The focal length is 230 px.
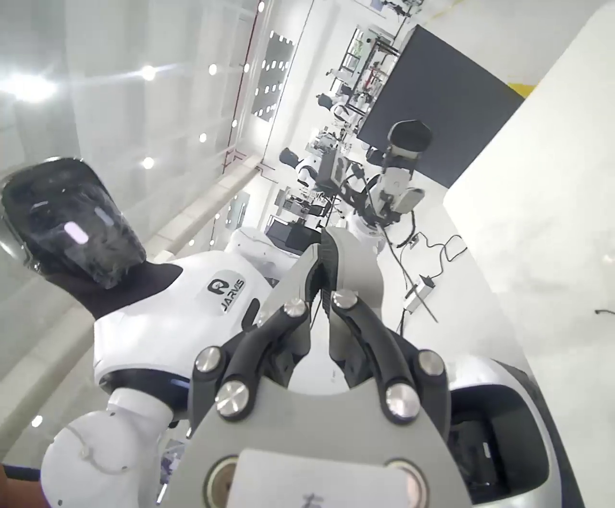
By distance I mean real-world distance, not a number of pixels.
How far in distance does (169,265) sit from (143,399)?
226mm

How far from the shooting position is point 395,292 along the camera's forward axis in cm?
199.7

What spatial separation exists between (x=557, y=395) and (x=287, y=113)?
7.057 meters

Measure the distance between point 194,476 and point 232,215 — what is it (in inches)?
276.15

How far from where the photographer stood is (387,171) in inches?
13.69

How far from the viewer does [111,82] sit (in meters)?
2.873

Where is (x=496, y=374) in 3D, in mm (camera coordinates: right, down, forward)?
(537, 392, 669)

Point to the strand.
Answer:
(602, 311)

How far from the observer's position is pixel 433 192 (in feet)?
7.134

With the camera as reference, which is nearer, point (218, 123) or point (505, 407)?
point (505, 407)

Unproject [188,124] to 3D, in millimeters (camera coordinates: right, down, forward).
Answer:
(-2744, -2574, 4742)

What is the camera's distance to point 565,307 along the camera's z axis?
32.1cm

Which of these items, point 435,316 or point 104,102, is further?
point 104,102

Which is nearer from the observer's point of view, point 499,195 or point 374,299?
point 374,299

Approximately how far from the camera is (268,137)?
6549mm

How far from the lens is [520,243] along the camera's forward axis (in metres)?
0.435

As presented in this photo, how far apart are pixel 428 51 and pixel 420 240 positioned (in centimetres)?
134.1

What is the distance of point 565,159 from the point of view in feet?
1.356
